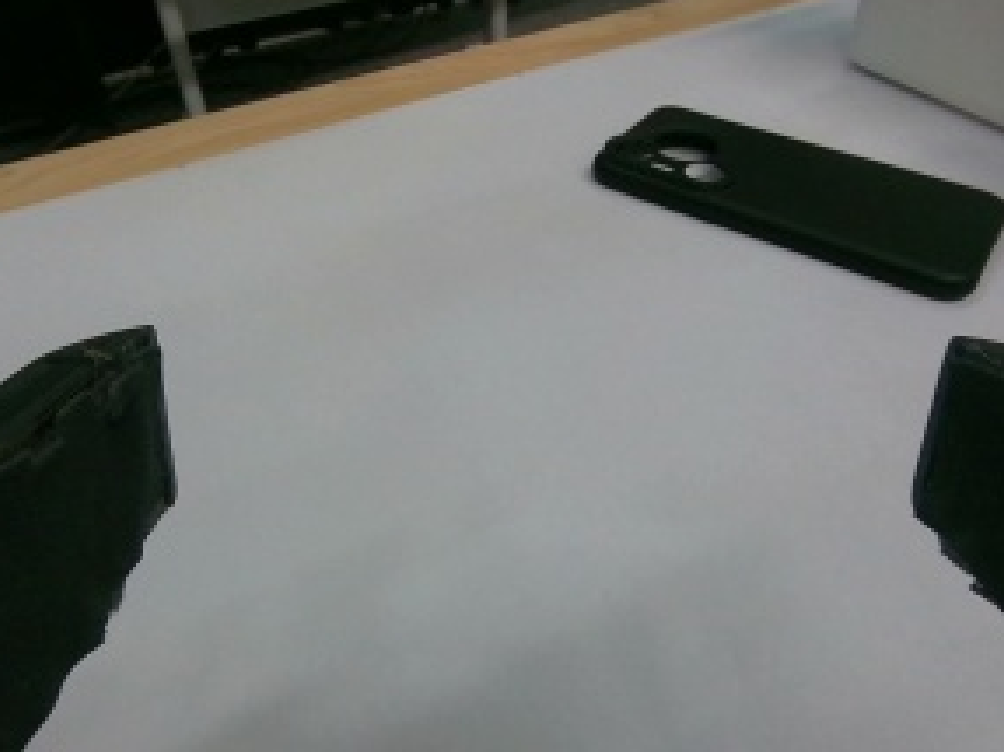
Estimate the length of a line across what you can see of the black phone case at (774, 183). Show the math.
Real size: about 16.1 cm
Opposite edges: (624, 133), (989, 255)
Apparent size = sqrt((989 - 624)^2 + (255 - 133)^2) = 385 px
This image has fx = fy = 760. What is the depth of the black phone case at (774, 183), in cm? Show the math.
Depth = focal length * real size / apparent size = 760 * 16.1 / 385 = 31.8 cm
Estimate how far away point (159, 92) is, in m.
1.866
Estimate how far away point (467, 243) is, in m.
0.321
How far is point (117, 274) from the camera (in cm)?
31.2
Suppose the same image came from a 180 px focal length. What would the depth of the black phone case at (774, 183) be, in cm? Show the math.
Depth = focal length * real size / apparent size = 180 * 16.1 / 385 = 7.5 cm
